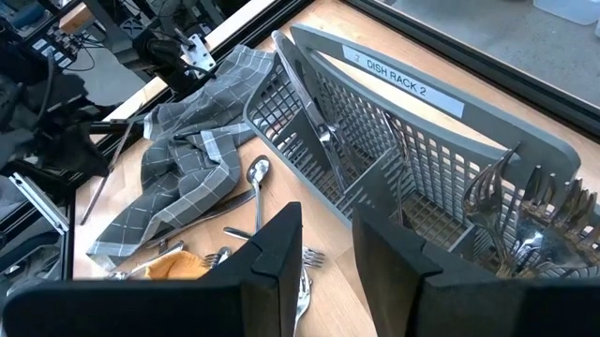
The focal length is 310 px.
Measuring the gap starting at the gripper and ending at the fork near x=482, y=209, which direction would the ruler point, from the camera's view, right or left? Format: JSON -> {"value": "right"}
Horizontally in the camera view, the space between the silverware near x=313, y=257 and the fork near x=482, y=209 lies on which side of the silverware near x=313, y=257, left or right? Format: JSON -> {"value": "right"}
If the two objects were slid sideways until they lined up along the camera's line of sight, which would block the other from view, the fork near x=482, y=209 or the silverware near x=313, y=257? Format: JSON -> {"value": "the fork"}
